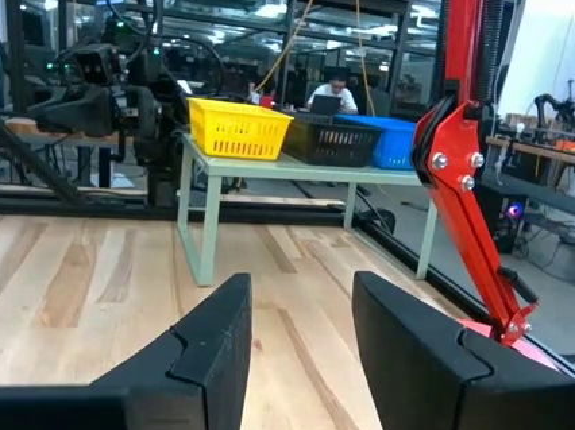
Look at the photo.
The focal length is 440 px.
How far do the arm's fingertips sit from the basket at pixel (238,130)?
about 0.434 m
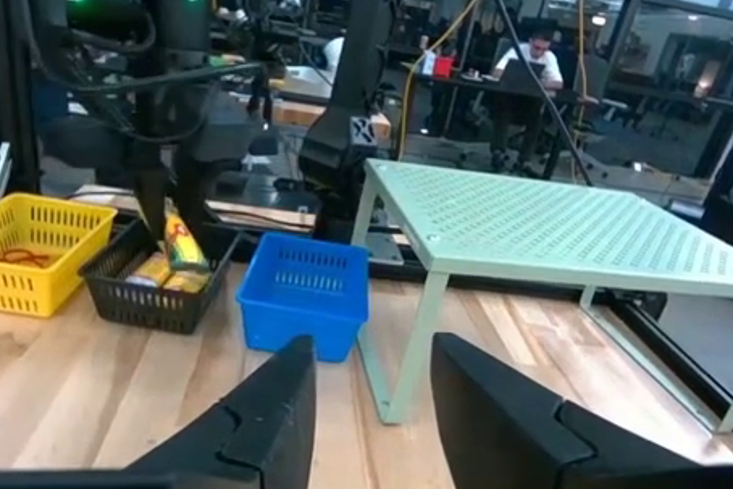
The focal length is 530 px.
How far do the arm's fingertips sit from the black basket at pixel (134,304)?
about 0.393 m
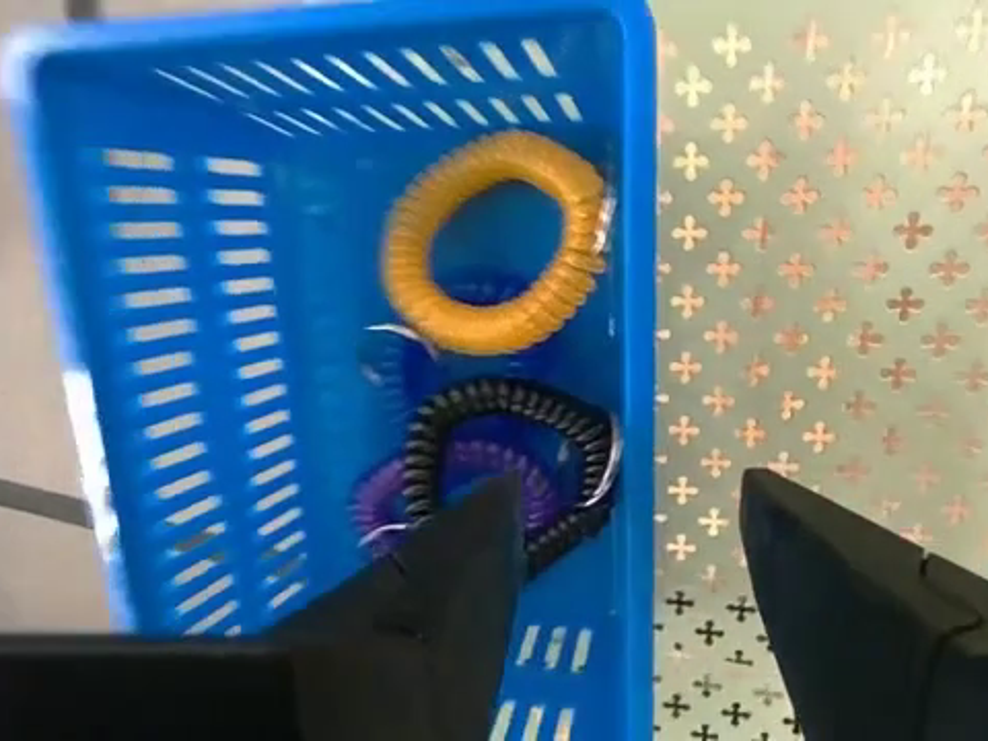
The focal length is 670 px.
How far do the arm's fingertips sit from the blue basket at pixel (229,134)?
about 0.125 m
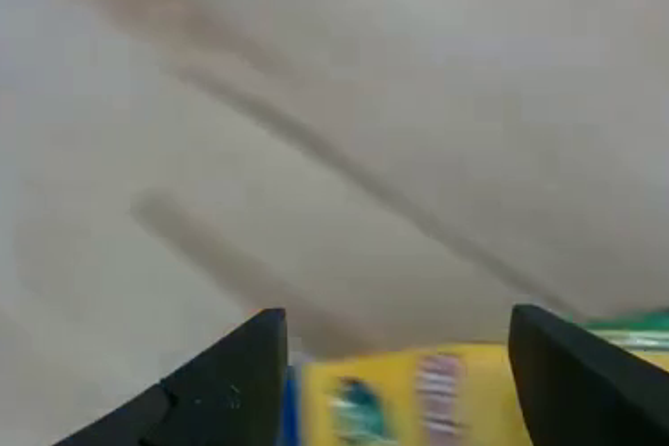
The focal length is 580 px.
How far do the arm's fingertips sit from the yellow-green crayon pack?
about 0.028 m
